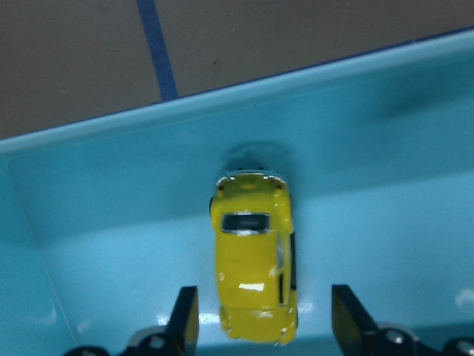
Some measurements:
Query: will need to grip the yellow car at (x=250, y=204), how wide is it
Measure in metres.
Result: 0.045 metres
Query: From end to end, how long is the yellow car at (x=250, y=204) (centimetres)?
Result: 9.7 centimetres
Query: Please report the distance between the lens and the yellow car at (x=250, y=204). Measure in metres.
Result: 0.177 metres
